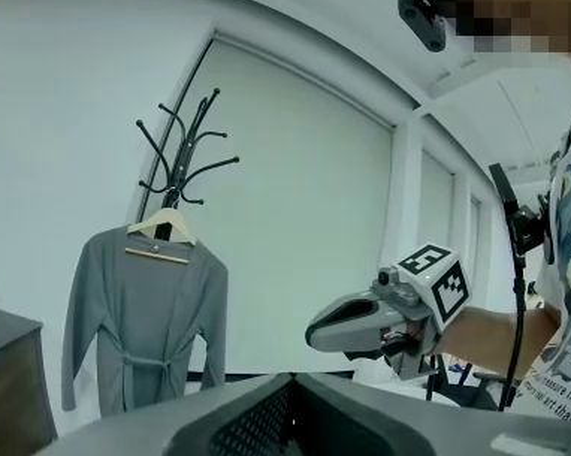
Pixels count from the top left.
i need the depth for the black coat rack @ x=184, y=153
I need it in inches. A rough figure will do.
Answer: 30 inches from the camera.
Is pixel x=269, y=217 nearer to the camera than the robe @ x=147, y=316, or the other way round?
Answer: I'd say the robe @ x=147, y=316.
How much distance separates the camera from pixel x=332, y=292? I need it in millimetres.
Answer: Looks like 1376 millimetres.
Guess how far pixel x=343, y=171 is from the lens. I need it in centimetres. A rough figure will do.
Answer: The camera is 154 centimetres from pixel x=343, y=171.
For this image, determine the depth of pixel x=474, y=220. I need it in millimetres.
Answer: 2412 millimetres from the camera.
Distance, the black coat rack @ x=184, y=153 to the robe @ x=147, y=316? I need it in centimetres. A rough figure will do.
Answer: Roughly 55 centimetres in a straight line.
